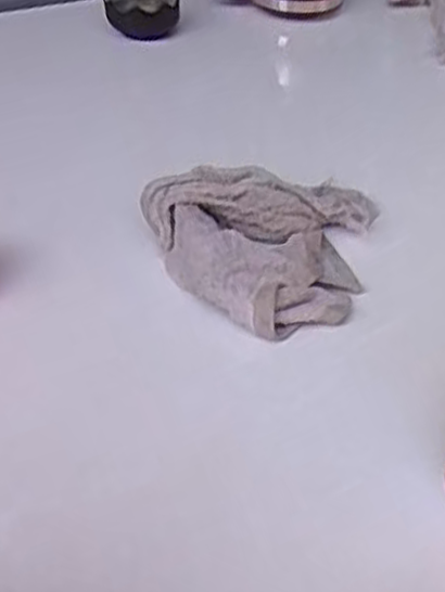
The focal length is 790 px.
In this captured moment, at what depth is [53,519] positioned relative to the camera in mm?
404

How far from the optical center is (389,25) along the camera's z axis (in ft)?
3.240

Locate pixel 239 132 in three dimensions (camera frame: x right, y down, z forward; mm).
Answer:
(25, -215, 1095)

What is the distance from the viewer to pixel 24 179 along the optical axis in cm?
118.0

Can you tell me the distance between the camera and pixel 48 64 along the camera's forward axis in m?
1.002

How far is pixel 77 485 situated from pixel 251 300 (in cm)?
15.8

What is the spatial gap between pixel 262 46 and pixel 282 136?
0.166 metres

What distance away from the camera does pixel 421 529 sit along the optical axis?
400 millimetres

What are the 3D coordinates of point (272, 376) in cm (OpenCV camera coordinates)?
(3.1, 4.9, 47.9)

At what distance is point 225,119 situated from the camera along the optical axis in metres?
1.069

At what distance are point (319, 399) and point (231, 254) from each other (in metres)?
0.114

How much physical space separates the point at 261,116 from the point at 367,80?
145 millimetres

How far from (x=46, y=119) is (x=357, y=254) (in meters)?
0.649

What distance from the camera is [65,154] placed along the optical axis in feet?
3.771

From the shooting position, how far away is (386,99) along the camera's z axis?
1.070 metres

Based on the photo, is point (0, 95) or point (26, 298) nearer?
point (26, 298)

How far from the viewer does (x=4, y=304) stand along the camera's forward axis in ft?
1.764

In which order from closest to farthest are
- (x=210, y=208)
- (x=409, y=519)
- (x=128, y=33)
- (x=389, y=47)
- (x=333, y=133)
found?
1. (x=409, y=519)
2. (x=210, y=208)
3. (x=128, y=33)
4. (x=389, y=47)
5. (x=333, y=133)

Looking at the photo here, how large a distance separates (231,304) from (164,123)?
1.951 feet

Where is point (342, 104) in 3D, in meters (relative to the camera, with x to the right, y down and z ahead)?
(0.161, -0.252, 1.079)

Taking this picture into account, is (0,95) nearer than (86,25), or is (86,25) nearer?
(86,25)

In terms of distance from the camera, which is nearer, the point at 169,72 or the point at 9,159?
the point at 169,72

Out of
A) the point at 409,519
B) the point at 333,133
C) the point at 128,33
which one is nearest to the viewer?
the point at 409,519
